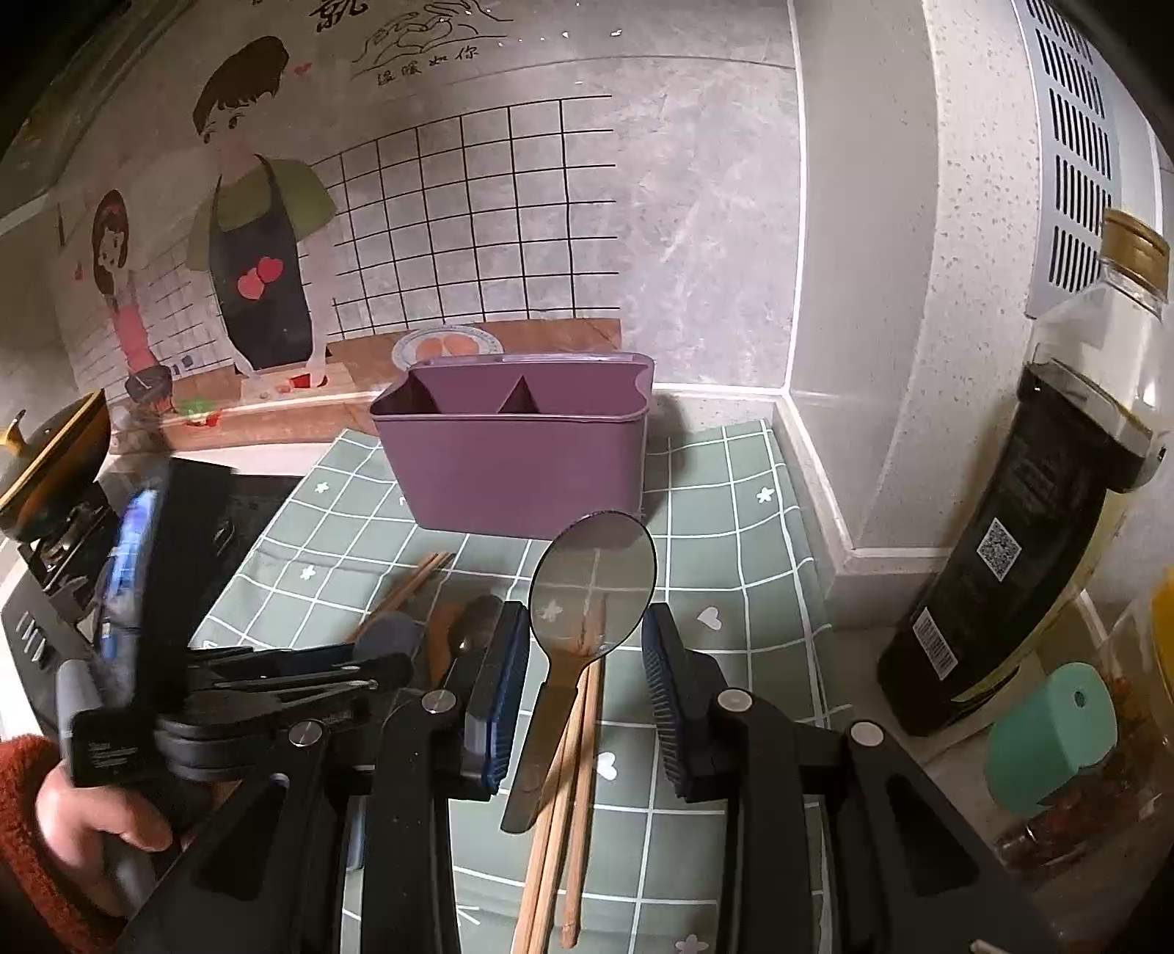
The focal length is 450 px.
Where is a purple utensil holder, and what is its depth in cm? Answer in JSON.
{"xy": [503, 445], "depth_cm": 27.7}
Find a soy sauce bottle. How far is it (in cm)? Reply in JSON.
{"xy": [960, 654], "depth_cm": 14.5}
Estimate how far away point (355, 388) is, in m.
0.44
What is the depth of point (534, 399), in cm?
33.4
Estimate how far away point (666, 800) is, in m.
0.18
